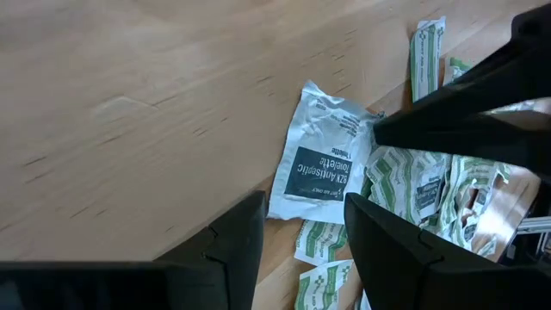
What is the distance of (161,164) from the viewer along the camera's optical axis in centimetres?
7.9

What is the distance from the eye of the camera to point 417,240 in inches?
2.59

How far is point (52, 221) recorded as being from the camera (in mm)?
68

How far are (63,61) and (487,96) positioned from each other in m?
0.129

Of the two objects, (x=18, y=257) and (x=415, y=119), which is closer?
(x=18, y=257)

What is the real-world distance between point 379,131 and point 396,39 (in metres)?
0.042

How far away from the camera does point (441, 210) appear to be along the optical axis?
0.683ft

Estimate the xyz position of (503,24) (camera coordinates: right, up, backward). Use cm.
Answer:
(15.3, 9.0, -18.7)

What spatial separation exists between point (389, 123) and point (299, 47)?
55mm

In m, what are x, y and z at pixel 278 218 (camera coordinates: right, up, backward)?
(0.000, -0.024, -0.111)

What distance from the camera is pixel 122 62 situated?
6.6cm

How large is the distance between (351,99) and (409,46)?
0.149 feet

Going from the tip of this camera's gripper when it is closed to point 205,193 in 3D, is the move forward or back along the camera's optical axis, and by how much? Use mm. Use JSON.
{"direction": "back", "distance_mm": 20}

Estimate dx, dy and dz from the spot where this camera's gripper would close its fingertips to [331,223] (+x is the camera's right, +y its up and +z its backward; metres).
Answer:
(0.016, -0.012, -0.023)

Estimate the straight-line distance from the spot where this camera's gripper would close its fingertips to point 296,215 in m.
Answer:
0.008

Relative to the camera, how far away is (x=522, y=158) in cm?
10.2

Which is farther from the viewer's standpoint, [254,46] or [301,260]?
[301,260]

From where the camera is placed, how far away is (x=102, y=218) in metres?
0.073

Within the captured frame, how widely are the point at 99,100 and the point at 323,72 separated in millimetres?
74

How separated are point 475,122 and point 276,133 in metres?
0.076

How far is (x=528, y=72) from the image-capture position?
9.1 cm

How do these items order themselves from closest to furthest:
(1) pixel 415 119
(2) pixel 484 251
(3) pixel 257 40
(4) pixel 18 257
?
(4) pixel 18 257
(3) pixel 257 40
(1) pixel 415 119
(2) pixel 484 251

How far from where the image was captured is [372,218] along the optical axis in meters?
0.078

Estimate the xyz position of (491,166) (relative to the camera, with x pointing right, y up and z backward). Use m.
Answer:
(0.181, -0.008, -0.233)

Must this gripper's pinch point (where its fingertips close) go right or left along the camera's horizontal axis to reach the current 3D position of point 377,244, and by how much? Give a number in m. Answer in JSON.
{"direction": "right", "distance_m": 0.017}

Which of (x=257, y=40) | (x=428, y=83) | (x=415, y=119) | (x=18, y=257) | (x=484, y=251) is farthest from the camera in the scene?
(x=484, y=251)

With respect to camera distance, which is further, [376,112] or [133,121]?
[376,112]
